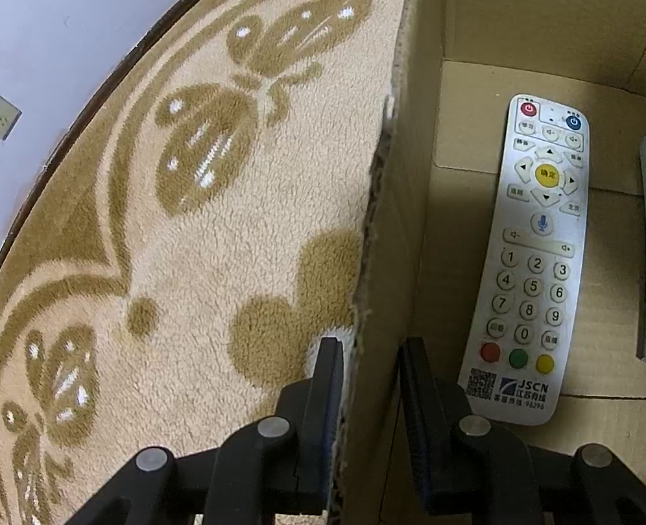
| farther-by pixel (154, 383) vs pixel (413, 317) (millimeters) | 38 |
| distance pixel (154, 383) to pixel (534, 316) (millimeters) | 187 |
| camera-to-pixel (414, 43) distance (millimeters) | 79 |
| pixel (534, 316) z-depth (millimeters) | 134 |
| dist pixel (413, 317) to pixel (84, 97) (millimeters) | 1050 |
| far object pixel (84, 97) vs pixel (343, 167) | pixel (84, 97) |
